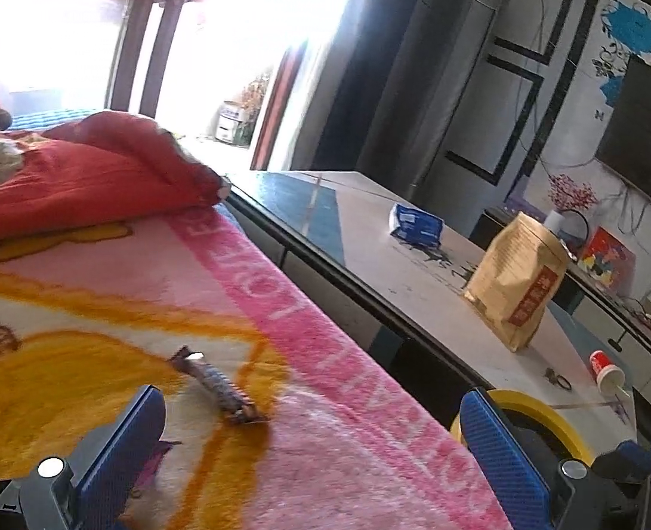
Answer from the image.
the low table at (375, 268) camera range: 808 mm
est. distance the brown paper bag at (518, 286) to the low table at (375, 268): 317 mm
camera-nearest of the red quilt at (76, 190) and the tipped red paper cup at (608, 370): the red quilt
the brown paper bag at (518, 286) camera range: 687 mm
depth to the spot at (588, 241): 1783 mm
